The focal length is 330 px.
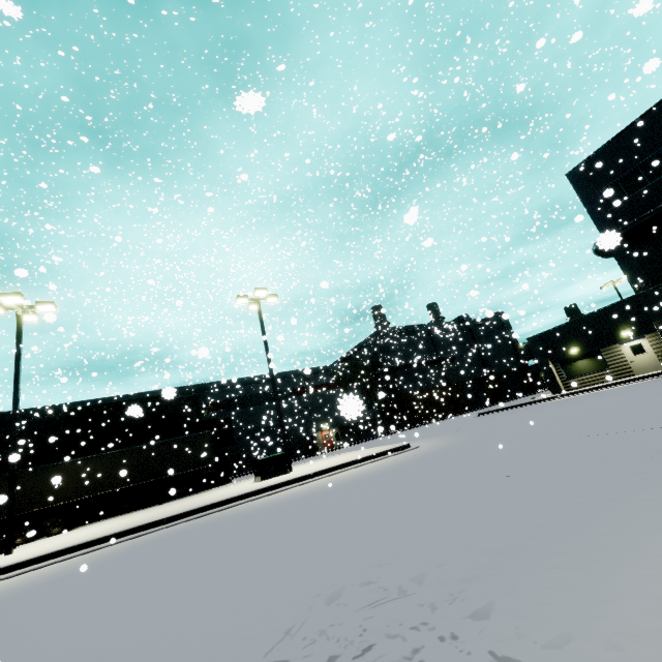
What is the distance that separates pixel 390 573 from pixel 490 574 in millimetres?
857

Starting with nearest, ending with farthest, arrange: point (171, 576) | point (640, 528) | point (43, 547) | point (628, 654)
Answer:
point (628, 654)
point (640, 528)
point (171, 576)
point (43, 547)

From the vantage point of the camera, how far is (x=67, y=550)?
30.0ft

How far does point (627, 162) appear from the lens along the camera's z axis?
21.6 metres

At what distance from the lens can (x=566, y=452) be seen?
19.3 ft

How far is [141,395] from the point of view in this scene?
118 feet

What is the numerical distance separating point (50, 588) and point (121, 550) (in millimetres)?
2079

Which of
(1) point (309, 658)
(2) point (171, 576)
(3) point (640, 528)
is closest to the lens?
(1) point (309, 658)

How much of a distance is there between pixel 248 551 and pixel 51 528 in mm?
17611

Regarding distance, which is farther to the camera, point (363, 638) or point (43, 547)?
point (43, 547)

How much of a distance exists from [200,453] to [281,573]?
71.7ft

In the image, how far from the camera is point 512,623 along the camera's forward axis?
6.10 ft

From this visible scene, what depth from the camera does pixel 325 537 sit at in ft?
14.8

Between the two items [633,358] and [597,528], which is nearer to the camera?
[597,528]

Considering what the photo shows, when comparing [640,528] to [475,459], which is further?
[475,459]

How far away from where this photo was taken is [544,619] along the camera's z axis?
1.82 meters

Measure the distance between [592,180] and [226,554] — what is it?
30562 mm

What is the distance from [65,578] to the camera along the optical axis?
21.0 ft

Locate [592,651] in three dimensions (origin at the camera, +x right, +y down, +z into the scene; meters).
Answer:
(1.22, 1.49, 1.54)

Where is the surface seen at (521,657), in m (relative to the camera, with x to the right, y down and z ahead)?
(0.93, 1.59, 1.61)

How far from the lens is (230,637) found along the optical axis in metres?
2.51

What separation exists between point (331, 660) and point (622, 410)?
11204 millimetres

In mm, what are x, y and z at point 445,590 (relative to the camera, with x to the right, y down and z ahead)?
(828, 1876, 2396)
